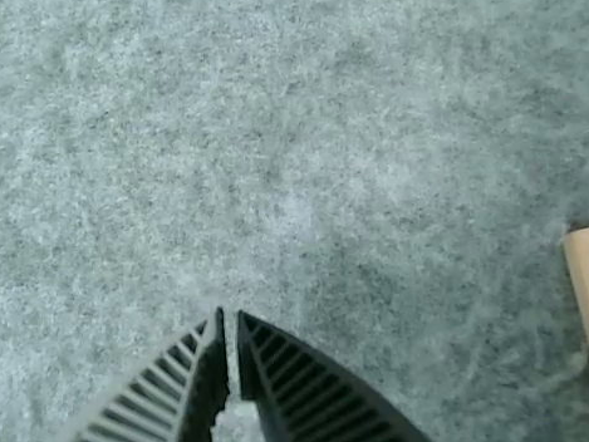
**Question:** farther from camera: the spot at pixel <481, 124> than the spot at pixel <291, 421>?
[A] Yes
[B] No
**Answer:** [A]

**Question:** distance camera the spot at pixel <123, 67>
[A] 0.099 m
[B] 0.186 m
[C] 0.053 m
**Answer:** [B]

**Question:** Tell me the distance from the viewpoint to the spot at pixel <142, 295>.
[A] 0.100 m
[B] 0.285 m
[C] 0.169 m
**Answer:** [C]

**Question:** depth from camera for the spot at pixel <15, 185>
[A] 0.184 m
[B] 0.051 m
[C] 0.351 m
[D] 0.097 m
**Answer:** [A]

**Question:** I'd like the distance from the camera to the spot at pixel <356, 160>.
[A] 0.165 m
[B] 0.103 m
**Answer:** [A]

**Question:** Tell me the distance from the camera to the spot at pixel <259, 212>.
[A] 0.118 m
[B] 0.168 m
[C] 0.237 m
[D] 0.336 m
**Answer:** [B]

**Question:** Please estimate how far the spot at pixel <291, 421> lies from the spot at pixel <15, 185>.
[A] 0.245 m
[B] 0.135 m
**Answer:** [B]

